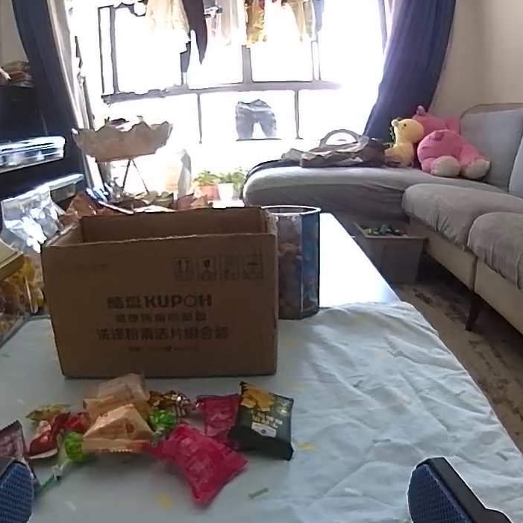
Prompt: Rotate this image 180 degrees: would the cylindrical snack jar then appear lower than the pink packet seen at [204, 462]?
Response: yes

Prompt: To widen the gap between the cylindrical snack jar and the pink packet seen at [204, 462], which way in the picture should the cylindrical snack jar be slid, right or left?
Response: right

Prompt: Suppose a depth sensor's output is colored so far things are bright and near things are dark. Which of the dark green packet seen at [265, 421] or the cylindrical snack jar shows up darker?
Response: the dark green packet

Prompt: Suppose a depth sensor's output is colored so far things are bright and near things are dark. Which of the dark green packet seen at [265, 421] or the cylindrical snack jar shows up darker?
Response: the dark green packet

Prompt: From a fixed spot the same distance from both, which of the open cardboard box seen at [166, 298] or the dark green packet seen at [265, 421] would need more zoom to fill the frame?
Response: the dark green packet

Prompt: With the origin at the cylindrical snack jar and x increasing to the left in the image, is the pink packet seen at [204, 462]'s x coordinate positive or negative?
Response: positive

